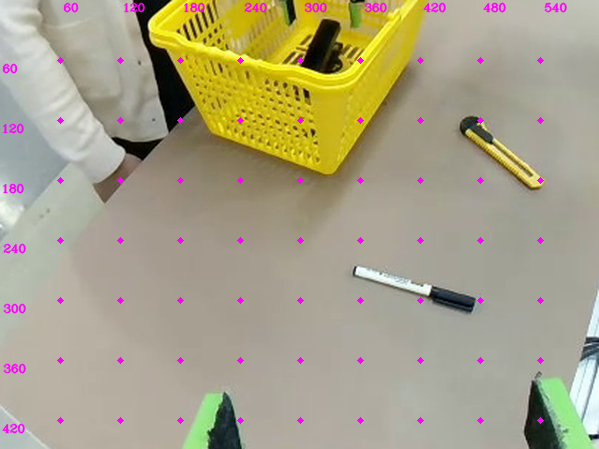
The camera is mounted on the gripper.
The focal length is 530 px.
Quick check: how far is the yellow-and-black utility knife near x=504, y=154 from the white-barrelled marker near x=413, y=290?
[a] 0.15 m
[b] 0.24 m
b
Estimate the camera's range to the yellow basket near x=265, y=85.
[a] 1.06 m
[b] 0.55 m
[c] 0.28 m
b
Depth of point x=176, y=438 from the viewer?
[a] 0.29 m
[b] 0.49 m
b
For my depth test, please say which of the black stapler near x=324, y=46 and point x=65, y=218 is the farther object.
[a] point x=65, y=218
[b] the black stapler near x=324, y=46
a
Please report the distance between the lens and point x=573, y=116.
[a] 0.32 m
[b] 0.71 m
b
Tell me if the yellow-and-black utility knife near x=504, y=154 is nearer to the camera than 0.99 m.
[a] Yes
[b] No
a
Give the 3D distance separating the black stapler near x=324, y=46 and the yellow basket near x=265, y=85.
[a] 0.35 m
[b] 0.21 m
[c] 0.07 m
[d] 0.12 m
b
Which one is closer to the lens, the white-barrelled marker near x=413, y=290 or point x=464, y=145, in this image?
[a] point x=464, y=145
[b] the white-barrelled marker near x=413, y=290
b
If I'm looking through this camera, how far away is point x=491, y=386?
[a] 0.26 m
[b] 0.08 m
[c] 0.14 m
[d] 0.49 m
d
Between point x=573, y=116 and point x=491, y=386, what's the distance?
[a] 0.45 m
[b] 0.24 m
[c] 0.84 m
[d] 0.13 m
a
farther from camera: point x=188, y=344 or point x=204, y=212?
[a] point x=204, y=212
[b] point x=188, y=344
a
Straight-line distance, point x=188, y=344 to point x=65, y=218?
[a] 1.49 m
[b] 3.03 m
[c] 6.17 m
a
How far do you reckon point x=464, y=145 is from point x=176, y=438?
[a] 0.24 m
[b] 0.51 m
b
